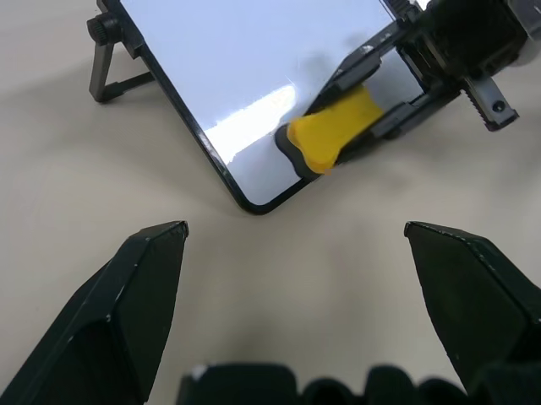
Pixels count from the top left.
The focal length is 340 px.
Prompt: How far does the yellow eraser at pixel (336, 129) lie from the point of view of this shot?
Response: About 16.9 cm.

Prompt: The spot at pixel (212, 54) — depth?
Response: About 16.6 cm.

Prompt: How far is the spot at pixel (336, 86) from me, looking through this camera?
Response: About 16.1 cm.

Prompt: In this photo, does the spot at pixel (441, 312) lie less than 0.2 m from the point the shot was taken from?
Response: Yes.

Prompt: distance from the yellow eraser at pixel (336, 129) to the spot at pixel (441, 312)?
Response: About 10.9 cm.

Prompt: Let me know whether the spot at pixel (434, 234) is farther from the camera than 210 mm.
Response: No.

